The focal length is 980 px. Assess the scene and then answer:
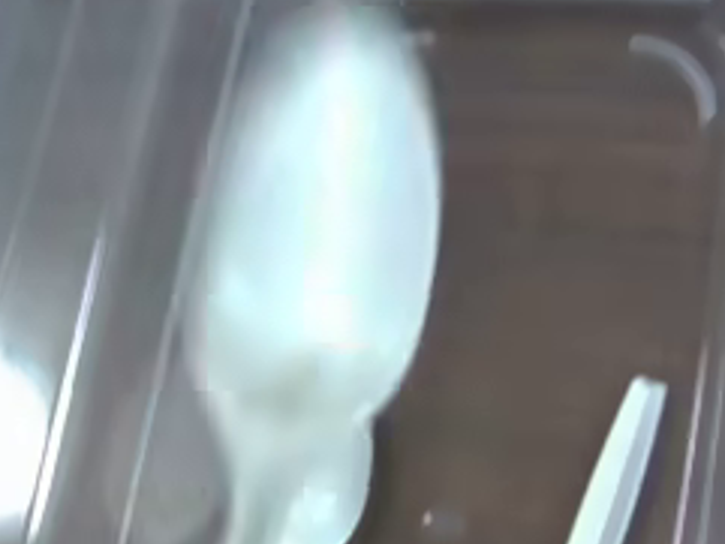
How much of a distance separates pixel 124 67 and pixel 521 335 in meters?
0.157

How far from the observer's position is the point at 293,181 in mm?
295

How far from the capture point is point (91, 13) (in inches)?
13.03

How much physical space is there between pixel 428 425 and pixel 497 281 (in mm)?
44

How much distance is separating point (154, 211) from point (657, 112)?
0.480ft

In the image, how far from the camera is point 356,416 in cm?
27.0

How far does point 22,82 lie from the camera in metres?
0.329

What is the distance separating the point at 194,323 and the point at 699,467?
0.463 feet

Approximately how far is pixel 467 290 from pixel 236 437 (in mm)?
77

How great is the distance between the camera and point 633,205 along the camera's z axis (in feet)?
0.909

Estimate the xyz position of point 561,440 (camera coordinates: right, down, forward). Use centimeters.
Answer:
(5.0, 4.4, 26.2)

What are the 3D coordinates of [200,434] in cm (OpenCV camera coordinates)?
(-4.8, 4.7, 27.9)

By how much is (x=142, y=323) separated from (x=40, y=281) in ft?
0.133

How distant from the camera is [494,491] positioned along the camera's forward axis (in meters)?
0.261

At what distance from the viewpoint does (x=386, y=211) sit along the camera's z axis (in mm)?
289

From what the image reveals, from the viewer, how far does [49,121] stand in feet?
1.056

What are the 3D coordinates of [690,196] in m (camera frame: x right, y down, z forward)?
(0.084, -0.019, 0.275)

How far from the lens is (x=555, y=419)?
0.264 metres
